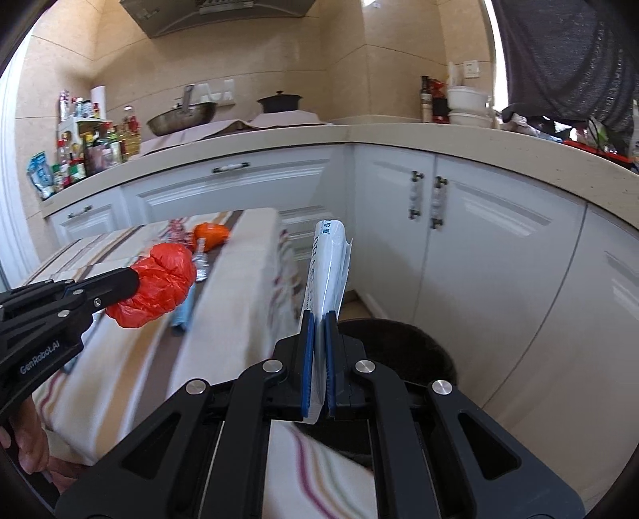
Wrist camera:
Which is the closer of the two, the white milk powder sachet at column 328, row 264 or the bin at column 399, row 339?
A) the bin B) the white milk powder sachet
B
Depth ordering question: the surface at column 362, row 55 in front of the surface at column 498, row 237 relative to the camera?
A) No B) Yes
A
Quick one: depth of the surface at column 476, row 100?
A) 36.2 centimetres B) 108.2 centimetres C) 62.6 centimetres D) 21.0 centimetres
C
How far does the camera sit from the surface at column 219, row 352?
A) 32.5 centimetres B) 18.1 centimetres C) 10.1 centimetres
B
